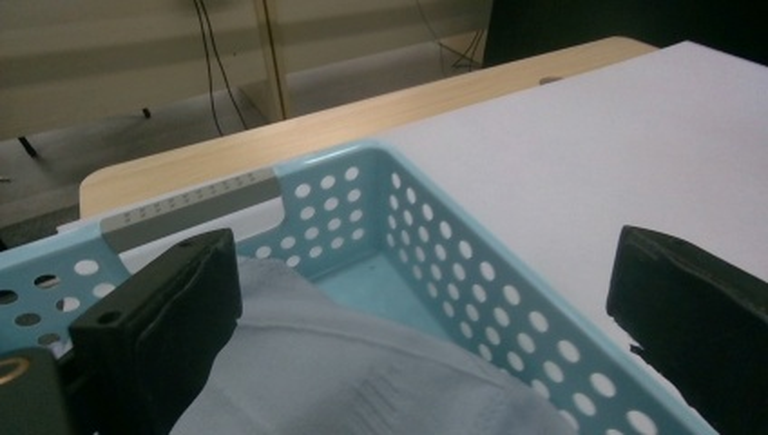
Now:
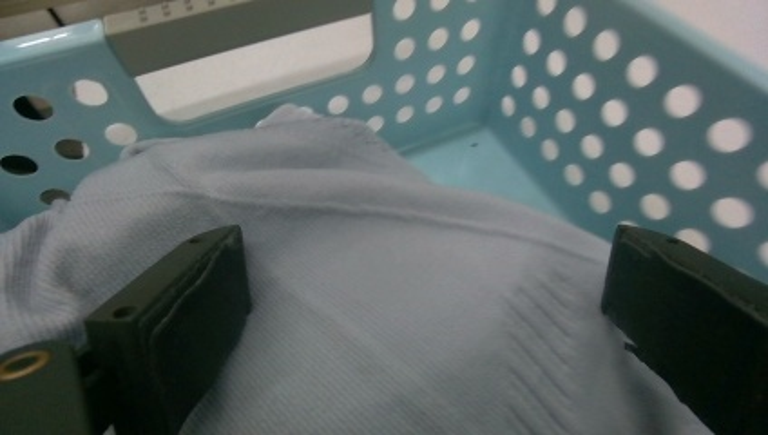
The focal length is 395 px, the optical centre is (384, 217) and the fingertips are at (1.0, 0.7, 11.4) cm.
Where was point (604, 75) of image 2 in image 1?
[430, 229]
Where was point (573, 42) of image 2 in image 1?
[412, 207]
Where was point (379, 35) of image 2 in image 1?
[288, 207]
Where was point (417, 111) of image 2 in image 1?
[325, 248]
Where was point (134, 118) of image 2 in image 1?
[115, 279]
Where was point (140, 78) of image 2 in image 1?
[122, 254]
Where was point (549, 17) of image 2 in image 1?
[399, 190]
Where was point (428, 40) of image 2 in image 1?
[324, 206]
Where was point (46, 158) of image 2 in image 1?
[48, 313]
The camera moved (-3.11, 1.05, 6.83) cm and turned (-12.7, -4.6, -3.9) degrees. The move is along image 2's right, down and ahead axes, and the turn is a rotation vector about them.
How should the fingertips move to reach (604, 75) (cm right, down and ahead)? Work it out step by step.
Same point in image 1: (430, 229)
Lens distortion: small
With the camera's turn undone = (430, 229) rotated by (12.7, 4.6, 3.9) degrees = (466, 144)
Disparity in x = 466 - 604 = -138 px
Pixels from centre = 466 - 384 = 82 px
Depth = (focal length * move right - pixels from centre * move ahead) / disparity = (395 * (-3.11) - 82 * 6.83) / (-138) = (-1228.45 - 560.06) / (-138) = -1788.51 / (-138) = 13.0 cm
Right of the camera = (x - centre x) * depth / focal length = (604 - 384) * 13.0 / 395 = 7.2 cm
Down from the camera = (y - centre y) * depth / focal length = (75 - 217) * 13.0 / 395 = -4.7 cm
From the fingertips = (right, down, depth) - fingertips = (7.2, -4.7, 13.0) - (1.0, 0.7, 11.4) = (6.2, -5.4, 1.6) cm
Would the fingertips close on that exact spot? no
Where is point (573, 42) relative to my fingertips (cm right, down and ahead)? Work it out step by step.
Same point in image 1: (412, 207)
Lens distortion: small
With the camera's turn undone = (412, 207) rotated by (12.7, 4.6, 3.9) degrees = (449, 120)
Disparity in x = 449 - 573 = -124 px
Pixels from centre = 449 - 384 = 65 px
Depth = (focal length * move right - pixels from centre * move ahead) / disparity = (395 * (-3.11) - 65 * 6.83) / (-124) = (-1228.45 - 443.95) / (-124) = -1672.4 / (-124) = 13.5 cm
Right of the camera = (x - centre x) * depth / focal length = (573 - 384) * 13.5 / 395 = 6.5 cm
Down from the camera = (y - centre y) * depth / focal length = (42 - 217) * 13.5 / 395 = -6.0 cm
From the fingertips = (right, down, depth) - fingertips = (6.5, -6.0, 13.5) - (1.0, 0.7, 11.4) = (5.5, -6.7, 2.1) cm
Would the fingertips close on that exact spot? no
